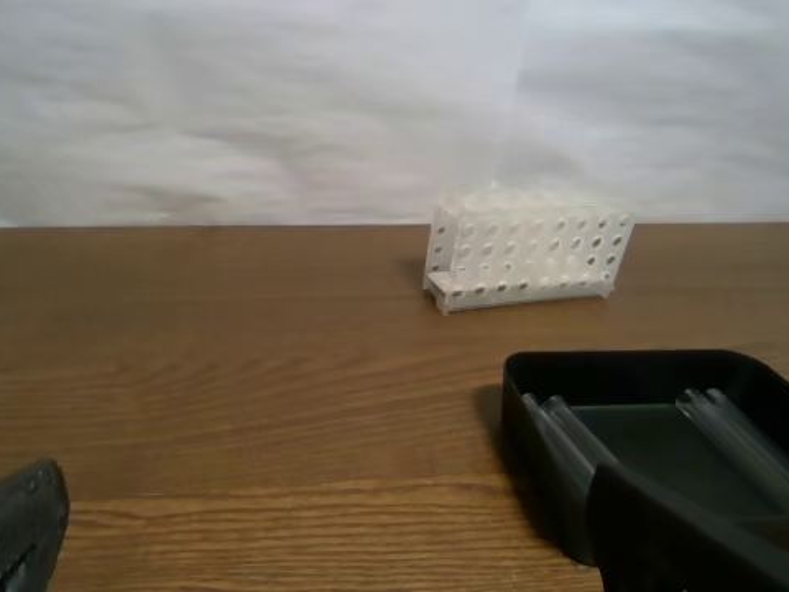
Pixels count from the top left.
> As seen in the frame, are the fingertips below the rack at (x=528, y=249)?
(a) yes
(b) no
a
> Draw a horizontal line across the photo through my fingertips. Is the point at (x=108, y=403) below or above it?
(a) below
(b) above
b
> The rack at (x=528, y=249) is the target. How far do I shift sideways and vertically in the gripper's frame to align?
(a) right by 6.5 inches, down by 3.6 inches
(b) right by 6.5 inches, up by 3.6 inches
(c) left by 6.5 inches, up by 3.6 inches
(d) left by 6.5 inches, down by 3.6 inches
a
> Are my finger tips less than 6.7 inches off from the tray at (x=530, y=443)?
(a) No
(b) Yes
a
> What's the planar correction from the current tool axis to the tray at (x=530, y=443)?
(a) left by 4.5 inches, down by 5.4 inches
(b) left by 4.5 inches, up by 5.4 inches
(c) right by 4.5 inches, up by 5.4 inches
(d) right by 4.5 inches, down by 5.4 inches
d
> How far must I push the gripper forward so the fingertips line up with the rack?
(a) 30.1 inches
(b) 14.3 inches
b
